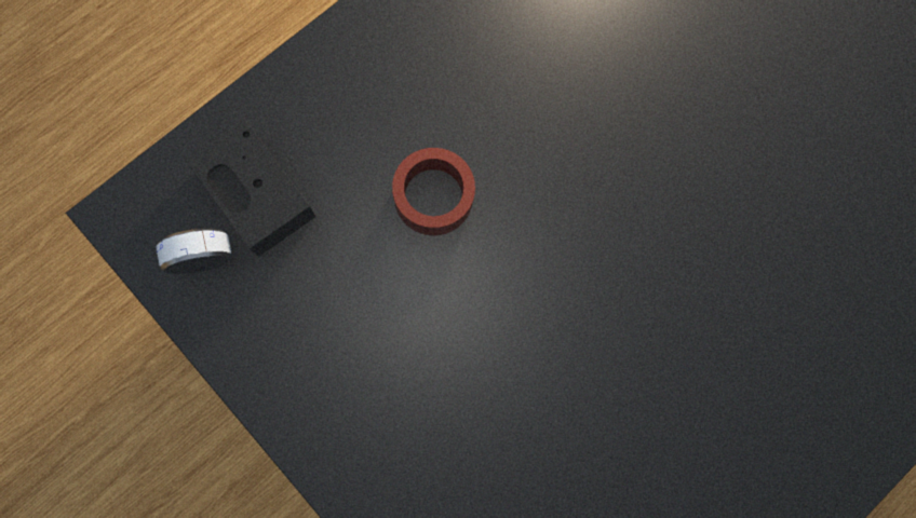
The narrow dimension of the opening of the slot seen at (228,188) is 34 mm.
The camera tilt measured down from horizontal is 79°.
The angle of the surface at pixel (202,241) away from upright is 60°.
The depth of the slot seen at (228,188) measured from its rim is 8 mm.
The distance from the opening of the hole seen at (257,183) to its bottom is 11 mm.
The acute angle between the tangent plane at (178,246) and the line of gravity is 81°.
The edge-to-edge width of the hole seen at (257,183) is 12 mm.
